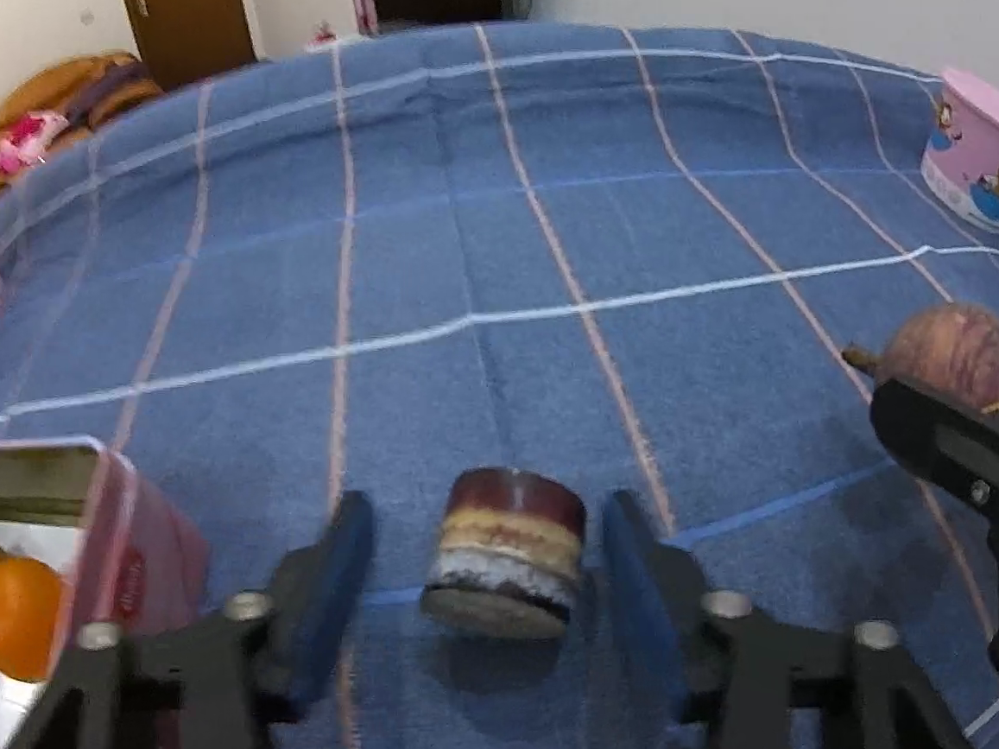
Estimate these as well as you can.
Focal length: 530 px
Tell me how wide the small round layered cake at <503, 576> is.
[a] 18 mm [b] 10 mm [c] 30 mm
c
